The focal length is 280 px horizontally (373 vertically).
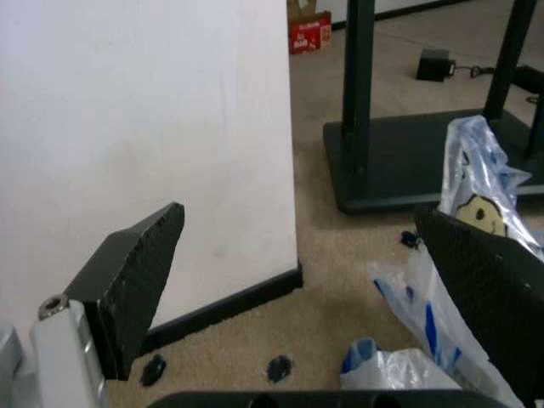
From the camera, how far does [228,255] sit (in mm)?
598

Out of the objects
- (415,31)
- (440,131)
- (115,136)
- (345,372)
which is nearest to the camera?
(115,136)

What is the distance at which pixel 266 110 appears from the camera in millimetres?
497

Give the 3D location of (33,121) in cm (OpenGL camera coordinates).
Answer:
(-33.8, 9.1, -39.0)

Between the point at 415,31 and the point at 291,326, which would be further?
the point at 415,31

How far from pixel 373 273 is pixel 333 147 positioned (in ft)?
1.545

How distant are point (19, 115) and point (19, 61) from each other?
0.186 feet

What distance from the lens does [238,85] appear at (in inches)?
18.23

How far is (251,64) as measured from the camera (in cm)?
45.5

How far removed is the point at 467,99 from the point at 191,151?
1492 millimetres

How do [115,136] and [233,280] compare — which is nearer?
[115,136]

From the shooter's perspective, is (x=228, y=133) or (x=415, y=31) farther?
(x=415, y=31)

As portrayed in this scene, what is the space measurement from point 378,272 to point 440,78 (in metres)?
1.360

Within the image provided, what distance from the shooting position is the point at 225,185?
1.736ft

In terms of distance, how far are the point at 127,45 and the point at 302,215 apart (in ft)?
1.976

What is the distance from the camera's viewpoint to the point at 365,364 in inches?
18.71

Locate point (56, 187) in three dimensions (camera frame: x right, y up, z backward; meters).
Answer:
(-0.338, 0.023, -0.433)

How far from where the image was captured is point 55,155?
16.34 inches

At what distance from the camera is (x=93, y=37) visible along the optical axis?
14.74 inches

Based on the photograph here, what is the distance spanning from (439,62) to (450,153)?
1.317 m

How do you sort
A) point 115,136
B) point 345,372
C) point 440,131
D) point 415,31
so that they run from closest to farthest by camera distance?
point 115,136
point 345,372
point 440,131
point 415,31

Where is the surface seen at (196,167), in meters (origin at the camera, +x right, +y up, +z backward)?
(-0.131, 0.052, -0.496)

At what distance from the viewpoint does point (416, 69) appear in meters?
1.692
